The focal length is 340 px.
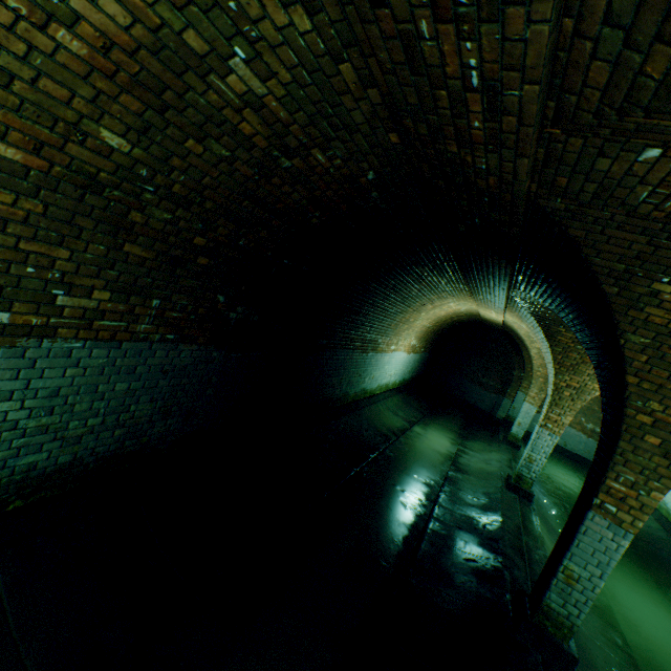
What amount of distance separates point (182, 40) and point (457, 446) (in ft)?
42.3

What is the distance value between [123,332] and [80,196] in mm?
1278

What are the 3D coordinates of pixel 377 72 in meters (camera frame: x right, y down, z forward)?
(0.25, -1.55, 1.98)

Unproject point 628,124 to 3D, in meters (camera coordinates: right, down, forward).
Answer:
(1.40, -1.01, 1.60)

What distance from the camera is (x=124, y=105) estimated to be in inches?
79.2

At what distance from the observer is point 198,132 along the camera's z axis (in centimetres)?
235

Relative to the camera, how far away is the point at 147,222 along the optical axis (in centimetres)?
276

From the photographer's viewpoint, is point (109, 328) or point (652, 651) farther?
point (652, 651)

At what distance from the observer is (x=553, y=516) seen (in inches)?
349

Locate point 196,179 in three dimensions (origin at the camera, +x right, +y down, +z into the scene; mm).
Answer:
(-1118, -1253, 2699)

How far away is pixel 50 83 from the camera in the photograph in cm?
178

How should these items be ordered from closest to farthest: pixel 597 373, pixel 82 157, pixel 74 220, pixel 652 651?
1. pixel 82 157
2. pixel 74 220
3. pixel 597 373
4. pixel 652 651

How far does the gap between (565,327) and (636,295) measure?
4.77m

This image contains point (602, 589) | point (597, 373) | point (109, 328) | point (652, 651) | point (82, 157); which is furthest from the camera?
point (602, 589)

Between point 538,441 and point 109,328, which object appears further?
point 538,441

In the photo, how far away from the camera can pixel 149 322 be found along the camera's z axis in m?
3.33

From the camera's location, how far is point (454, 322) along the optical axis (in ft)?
52.6

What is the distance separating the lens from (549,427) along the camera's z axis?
830 centimetres

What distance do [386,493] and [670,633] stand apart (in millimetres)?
5632

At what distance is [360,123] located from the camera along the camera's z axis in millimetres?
2471

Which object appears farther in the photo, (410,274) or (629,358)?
(410,274)

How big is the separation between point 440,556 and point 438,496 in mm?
2136

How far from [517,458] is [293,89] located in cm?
1312
